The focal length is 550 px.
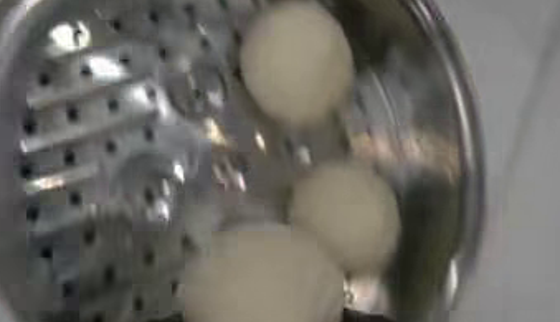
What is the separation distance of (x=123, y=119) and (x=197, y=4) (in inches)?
3.56

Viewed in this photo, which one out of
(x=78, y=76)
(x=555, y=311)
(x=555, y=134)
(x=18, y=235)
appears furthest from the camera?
(x=555, y=134)

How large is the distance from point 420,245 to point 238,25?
7.17 inches

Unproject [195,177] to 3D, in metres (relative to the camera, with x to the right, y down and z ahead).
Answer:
(-0.052, 0.010, 0.335)

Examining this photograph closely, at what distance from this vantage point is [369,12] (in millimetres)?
374

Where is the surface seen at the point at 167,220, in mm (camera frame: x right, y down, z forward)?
(-68, 36, 324)

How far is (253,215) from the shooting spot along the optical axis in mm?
346

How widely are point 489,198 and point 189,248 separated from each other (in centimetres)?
39.8

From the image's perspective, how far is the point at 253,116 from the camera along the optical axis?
1.175 feet

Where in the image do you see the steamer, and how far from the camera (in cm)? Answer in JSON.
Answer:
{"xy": [90, 169], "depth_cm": 30.6}

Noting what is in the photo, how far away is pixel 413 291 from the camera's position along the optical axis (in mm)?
333

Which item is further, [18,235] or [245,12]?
[245,12]

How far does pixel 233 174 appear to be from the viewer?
34.6 centimetres

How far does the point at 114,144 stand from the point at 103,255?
0.064 m

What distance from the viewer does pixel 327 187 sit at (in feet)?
1.114

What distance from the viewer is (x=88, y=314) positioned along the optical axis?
0.962ft

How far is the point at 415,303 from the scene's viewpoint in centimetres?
32.9

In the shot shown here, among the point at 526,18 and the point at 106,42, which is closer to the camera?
the point at 106,42
